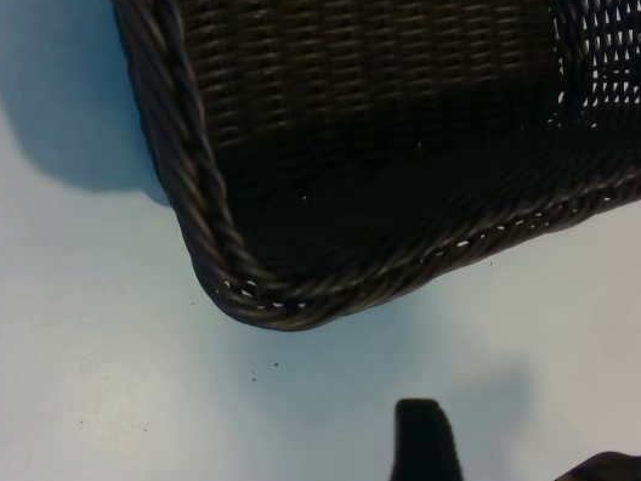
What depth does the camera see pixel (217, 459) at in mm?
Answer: 247 mm or so.
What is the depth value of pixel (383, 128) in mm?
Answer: 250 mm from the camera.
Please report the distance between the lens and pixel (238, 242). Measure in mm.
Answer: That's 164 mm.
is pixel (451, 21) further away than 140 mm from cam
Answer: yep
